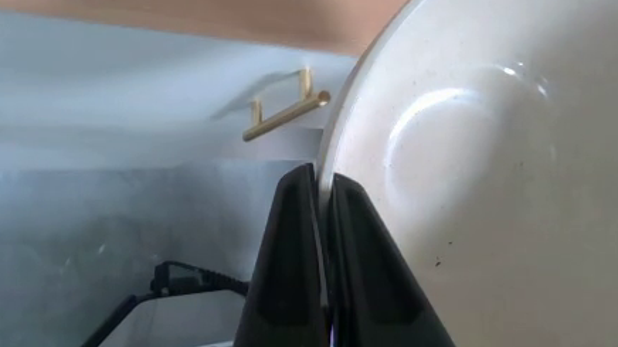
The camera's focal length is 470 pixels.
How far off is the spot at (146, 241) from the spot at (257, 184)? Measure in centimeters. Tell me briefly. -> The distance of the spot at (257, 184) from the spot at (146, 241) is about 25.8 centimeters.
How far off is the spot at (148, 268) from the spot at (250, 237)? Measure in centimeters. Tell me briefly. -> The distance of the spot at (250, 237) from the spot at (148, 268) is about 22.4 centimeters.
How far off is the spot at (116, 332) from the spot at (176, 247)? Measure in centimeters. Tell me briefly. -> The distance of the spot at (176, 247) from the spot at (116, 332) is about 19.8 centimeters.
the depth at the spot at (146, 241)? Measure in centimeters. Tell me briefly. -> The distance from the camera to the spot at (146, 241) is 89.2 centimeters.
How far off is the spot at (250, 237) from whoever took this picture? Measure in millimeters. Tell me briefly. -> From where the picture was taken, the spot at (250, 237) is about 1002 millimeters away.
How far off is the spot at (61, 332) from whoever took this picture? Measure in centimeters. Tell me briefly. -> Relative to the camera, the spot at (61, 332) sits at a depth of 81.1 centimeters.
